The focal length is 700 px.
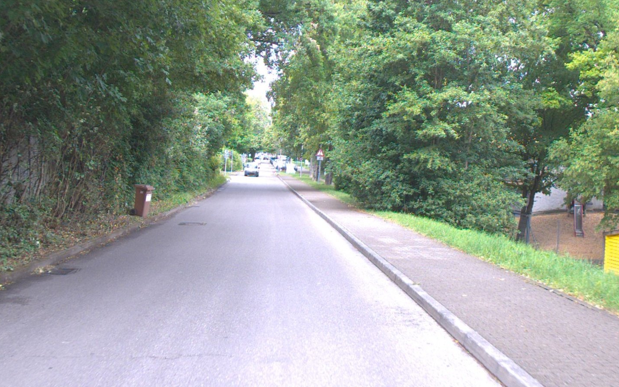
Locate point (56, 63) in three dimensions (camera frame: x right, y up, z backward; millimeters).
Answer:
(-3822, 1879, -10572)

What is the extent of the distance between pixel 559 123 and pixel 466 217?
38.7 ft

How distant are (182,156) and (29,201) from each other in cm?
1435

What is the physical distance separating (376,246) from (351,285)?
463 centimetres

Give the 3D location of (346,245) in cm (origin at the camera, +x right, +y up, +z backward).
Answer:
(84, -112, -1599)

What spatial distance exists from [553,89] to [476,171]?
800 centimetres

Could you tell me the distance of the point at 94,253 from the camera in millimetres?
13348

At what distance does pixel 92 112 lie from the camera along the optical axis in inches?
561

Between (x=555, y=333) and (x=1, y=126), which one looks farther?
(x=1, y=126)

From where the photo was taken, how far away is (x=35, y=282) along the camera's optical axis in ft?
32.2

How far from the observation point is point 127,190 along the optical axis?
20.3m

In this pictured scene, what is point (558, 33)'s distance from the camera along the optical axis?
106ft

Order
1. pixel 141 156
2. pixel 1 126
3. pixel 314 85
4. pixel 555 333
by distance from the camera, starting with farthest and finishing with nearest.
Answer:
pixel 314 85
pixel 141 156
pixel 1 126
pixel 555 333

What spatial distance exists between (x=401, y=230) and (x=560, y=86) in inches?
804

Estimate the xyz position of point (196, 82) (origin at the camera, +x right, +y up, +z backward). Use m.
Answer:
(-3.06, 2.88, -18.96)

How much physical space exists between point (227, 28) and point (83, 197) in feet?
16.2

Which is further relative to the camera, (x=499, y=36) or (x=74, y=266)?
(x=499, y=36)

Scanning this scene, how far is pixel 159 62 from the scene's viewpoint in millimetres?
14938

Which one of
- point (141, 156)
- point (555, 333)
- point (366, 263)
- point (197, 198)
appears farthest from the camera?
point (197, 198)

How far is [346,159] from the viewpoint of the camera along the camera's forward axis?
96.8 feet

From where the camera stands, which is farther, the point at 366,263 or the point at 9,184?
the point at 366,263

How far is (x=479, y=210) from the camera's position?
27.6m

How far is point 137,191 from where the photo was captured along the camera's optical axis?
22166mm
